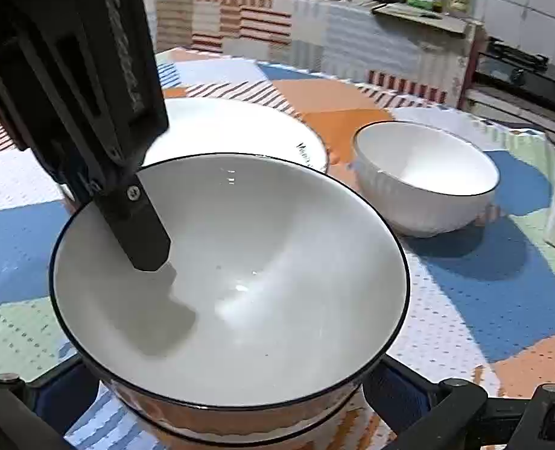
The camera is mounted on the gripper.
In this picture, how far from the camera is the held bowl @ (x=234, y=272)? Give it in centimetres.
Answer:
about 16.7 cm
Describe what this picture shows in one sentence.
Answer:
A black gripper holds a pale bowl with a dark rim over a colorful patchwork-patterned cloth, with a white plate and another white bowl behind it.
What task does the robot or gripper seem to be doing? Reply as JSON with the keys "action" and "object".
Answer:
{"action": "picking up or placing", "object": "bowl"}
Does the spot @ (x=295, y=13) appear closer to the camera than the surface at (x=521, y=188) in this picture?
Answer:
no
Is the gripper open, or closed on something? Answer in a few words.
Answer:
Closed on a bowl's rim
